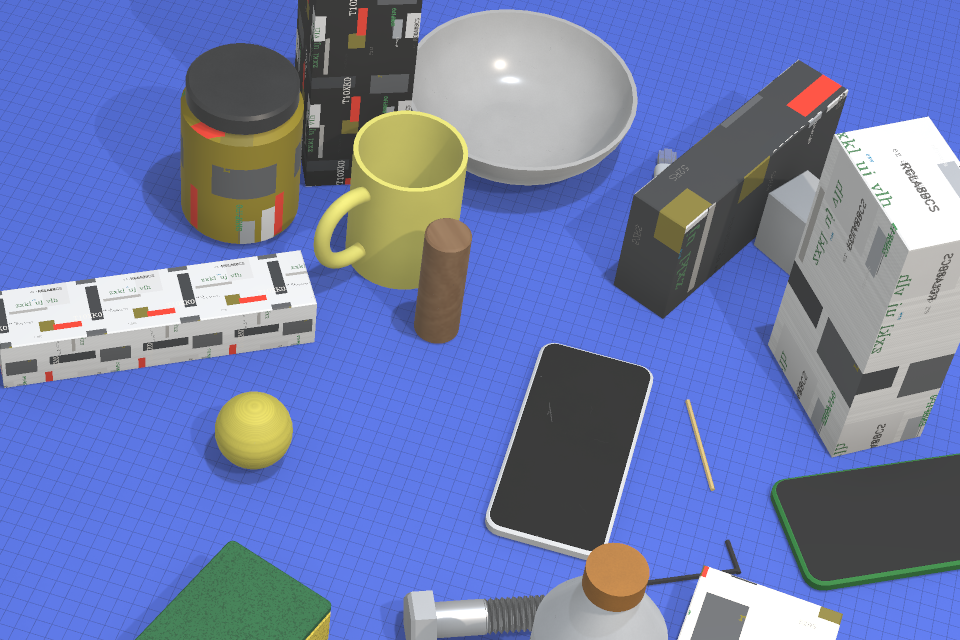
width of the cylinder in scene:
0.03 metres.
the ball est. width:
0.04 metres.
dist the box at column 725, row 187 to the cylinder at column 442, row 280:
0.19 metres.
